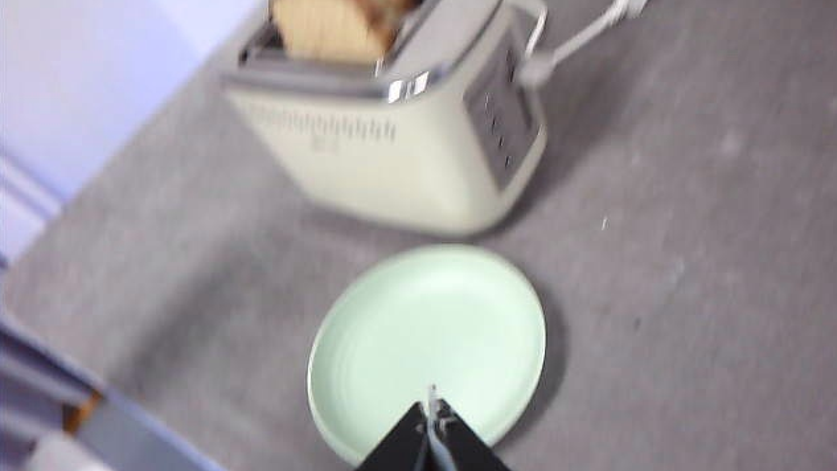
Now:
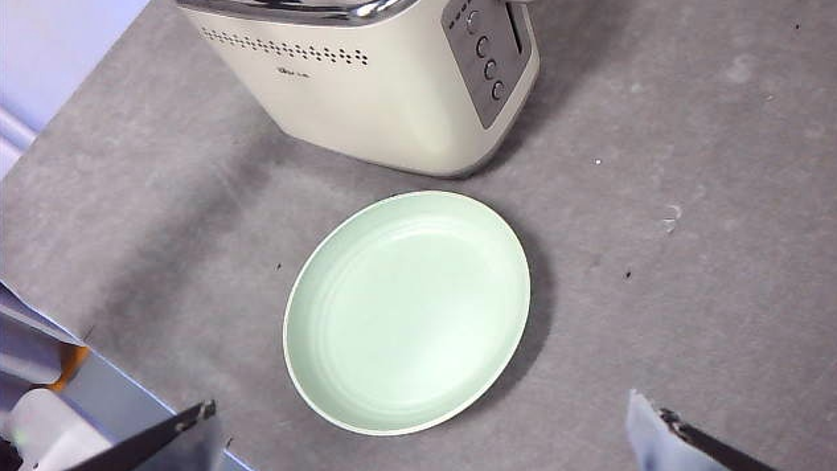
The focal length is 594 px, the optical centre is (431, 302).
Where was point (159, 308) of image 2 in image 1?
[183, 358]
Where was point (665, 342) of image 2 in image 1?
[676, 385]
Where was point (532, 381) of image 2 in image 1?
[549, 423]
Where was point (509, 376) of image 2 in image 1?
[528, 416]
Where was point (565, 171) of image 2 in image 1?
[574, 231]
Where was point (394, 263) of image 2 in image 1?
[414, 314]
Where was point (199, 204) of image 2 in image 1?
[225, 261]
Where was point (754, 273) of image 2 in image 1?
[755, 321]
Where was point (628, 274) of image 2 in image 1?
[638, 323]
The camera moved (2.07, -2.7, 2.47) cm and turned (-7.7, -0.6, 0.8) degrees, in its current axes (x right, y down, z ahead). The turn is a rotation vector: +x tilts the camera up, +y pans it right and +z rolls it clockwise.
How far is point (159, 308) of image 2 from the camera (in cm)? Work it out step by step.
Same point in image 1: (183, 358)
Lens distortion: small
Without the rotation = (183, 358) rotated by (7.7, 0.6, -0.8) degrees = (191, 281)
Shift in x = 191 - 159 = 32 px
Pixels from centre = 191 - 431 = -240 px
Depth = (focal length * move right - pixels from centre * move ahead) / shift = (594 * 2.07 - (-240) * 2.47) / 32 = (1229.58 - (-592.8)) / 32 = 1822.38 / 32 = 56.9 cm
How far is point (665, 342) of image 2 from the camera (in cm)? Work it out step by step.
Same point in image 1: (676, 385)
Lens distortion: small
Without the rotation = (676, 385) rotated by (7.7, 0.6, -0.8) degrees = (682, 301)
Shift in y = 301 - 342 = -41 px
Pixels from centre = 301 - 302 = -1 px
Depth = (focal length * move down - pixels from centre * move ahead) / shift = (594 * (-2.7) - (-1) * 2.47) / (-41) = (-1603.8 - (-2.47)) / (-41) = -1601.33 / (-41) = 39.1 cm
